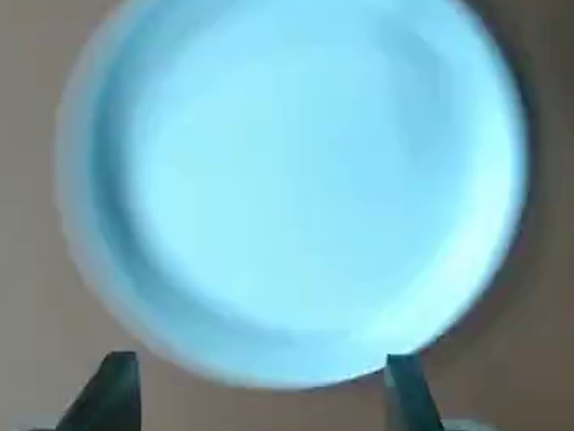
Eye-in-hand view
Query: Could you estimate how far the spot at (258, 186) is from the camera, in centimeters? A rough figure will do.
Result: 27 centimeters
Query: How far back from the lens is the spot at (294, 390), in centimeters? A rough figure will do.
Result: 29 centimeters
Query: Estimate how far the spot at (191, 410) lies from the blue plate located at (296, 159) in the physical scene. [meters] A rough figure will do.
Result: 0.12 meters
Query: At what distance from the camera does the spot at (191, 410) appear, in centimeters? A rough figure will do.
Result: 29 centimeters
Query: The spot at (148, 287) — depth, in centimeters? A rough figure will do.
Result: 27 centimeters
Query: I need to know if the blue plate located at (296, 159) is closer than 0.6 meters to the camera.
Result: Yes
